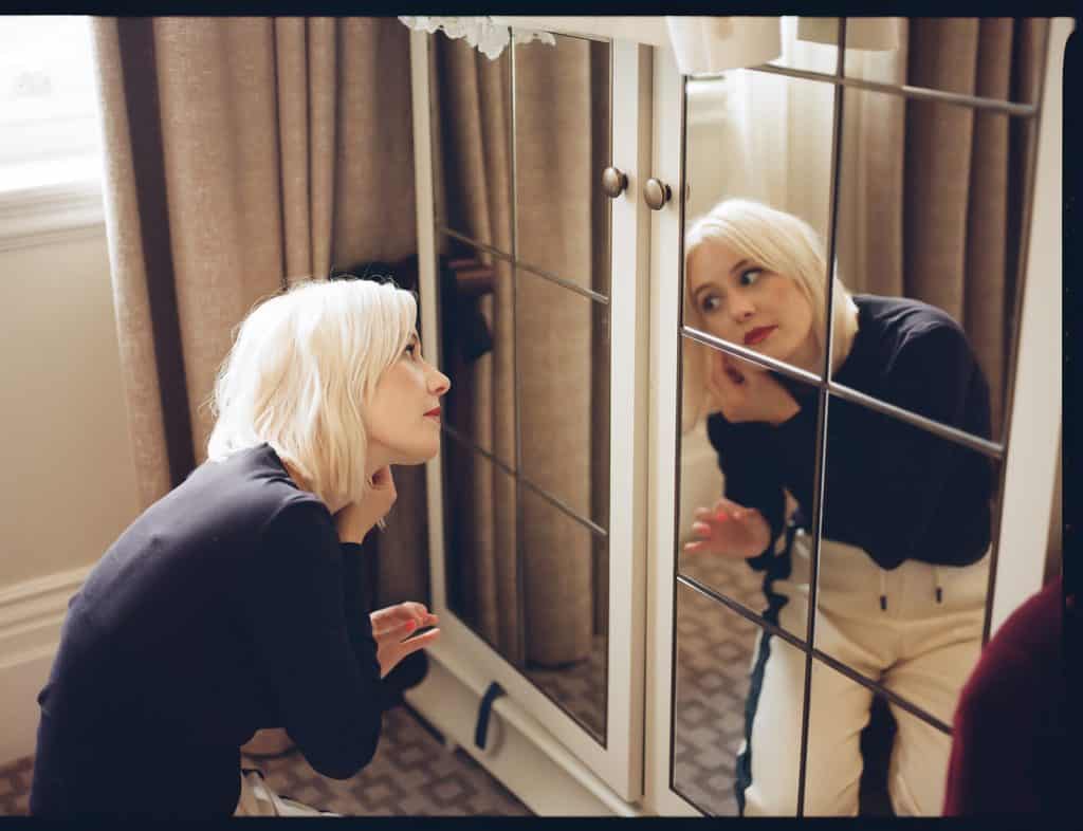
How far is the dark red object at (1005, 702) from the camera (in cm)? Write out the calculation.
Opposite edges: (1047, 584), (1047, 818)
Actual size ≈ 21.4 cm
Apparent size = 818 - 584 = 234 px
Focal length ≈ 1370 px
Depth = focal length * actual size / apparent size = 1370 * 21.4 / 234 = 125.3 cm
